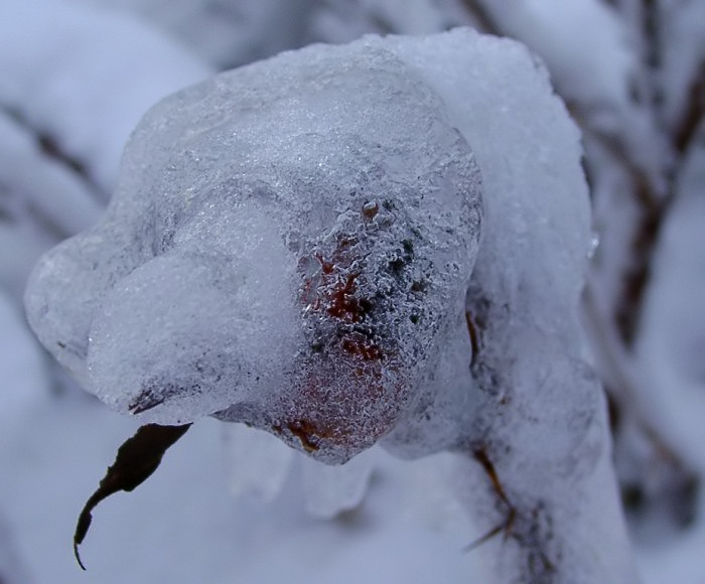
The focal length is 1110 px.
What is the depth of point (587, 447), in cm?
13.2
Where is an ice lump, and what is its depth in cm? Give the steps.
Position in the image: (276, 255)
Opposite edges: (75, 376), (461, 138)
Apparent size = √((461 − 75)² + (376 − 138)²) = 453 px
Real size ≈ 4.2 cm
Depth = focal length × real size / apparent size = 1110 × 4.2 / 453 = 10.3 cm
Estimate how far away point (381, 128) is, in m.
0.11
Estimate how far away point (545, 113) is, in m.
0.13
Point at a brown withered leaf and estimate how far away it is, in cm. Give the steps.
Position in the image: (129, 469)
Opposite edges: (74, 553), (184, 424)
Apparent size = √((184 − 74)² + (553 − 424)²) = 170 px
Real size ≈ 1.6 cm
Depth = focal length × real size / apparent size = 1110 × 1.6 / 170 = 10.4 cm
